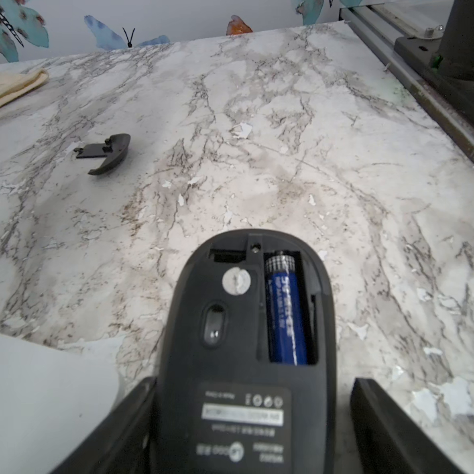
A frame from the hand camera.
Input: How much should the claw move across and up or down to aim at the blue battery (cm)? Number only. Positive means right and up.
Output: (1.0, 2.3)
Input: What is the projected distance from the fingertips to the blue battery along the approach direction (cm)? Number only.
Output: 1.0
